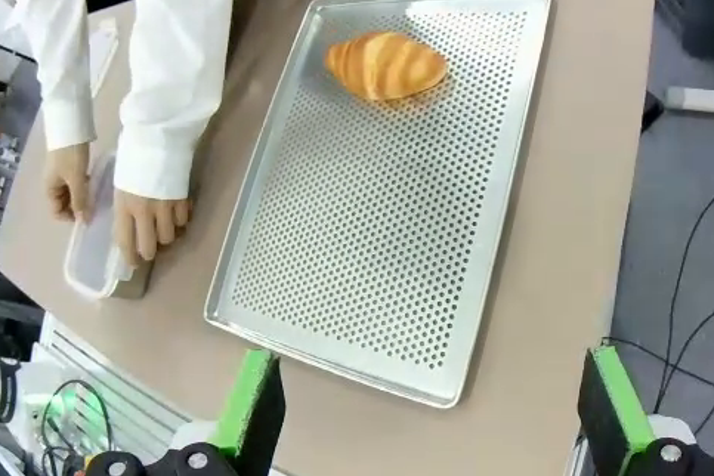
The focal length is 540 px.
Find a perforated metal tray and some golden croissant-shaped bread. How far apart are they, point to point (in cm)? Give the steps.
Perforated metal tray: at (361, 246), depth ≈ 50.1 cm
Golden croissant-shaped bread: at (380, 65), depth ≈ 50.2 cm
Gap across the image ≈ 17.4 cm
Depth gap = 50.2 − 50.1 = 0.1 cm
Total distance = √(gap across the image² + depth gap²) = √(17.4² + 0.1²) = 17.4 cm
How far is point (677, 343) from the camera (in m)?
1.110
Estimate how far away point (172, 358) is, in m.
0.564
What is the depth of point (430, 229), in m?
0.475
